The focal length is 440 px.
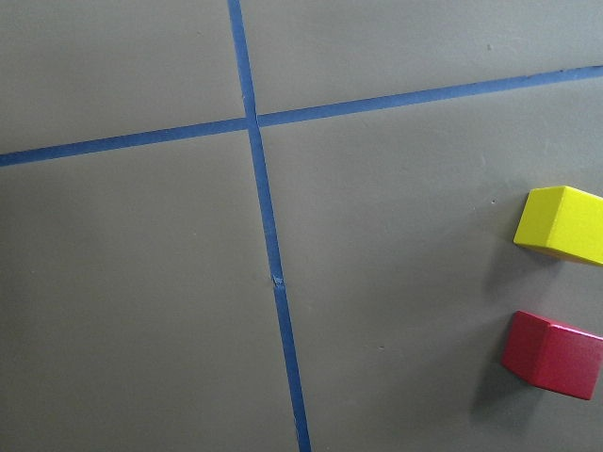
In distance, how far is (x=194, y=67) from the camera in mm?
355

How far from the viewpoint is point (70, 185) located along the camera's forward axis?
353mm

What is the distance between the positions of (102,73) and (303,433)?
0.34m

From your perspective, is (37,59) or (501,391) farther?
(501,391)

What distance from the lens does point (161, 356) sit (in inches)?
14.13

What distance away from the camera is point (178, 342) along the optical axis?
1.178ft

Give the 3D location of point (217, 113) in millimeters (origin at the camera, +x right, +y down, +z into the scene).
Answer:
(-69, -94, 357)

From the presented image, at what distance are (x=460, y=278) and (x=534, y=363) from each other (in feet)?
0.27

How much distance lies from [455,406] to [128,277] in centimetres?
29.3

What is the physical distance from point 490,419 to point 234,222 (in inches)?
10.77

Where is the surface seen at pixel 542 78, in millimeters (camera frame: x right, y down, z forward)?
(202, -126, 368)

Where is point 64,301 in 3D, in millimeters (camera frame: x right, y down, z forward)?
(-192, 59, 355)

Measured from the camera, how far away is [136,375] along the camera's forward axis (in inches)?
14.10

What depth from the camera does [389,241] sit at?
0.36 meters

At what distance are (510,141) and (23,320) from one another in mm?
427

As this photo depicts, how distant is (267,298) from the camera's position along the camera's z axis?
0.36 m

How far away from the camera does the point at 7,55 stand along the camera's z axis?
1.141ft

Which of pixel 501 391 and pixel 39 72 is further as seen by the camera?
pixel 501 391

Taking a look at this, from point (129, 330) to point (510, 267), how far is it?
321 millimetres

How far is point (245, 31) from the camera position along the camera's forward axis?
0.36 m
